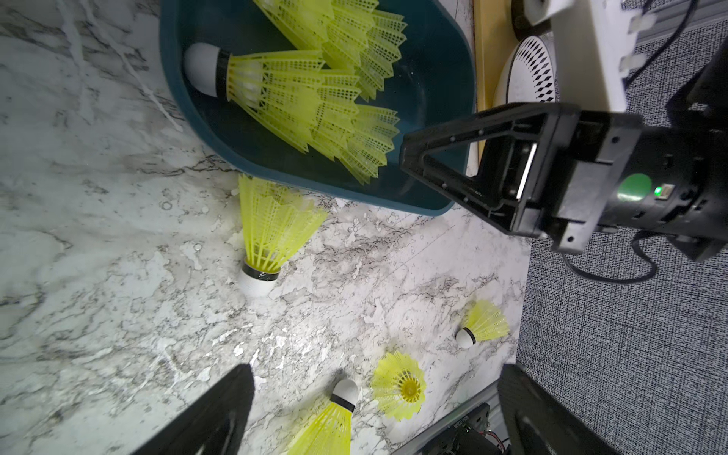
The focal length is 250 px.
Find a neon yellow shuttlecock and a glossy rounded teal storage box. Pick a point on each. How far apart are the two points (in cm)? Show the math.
Neon yellow shuttlecock: pixel (271, 82), depth ≈ 15.8 cm
Glossy rounded teal storage box: pixel (430, 87), depth ≈ 27.7 cm
Difference across the image ≈ 14.1 cm
Depth difference = 27.7 - 15.8 = 11.9 cm
Total distance = √(difference across the image² + depth difference²) = √(14.1² + 11.9²) = 18.5 cm
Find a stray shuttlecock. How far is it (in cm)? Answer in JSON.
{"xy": [327, 435], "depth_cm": 22.7}
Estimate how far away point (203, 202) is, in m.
0.174
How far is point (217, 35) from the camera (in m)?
0.167
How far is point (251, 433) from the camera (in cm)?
21.4
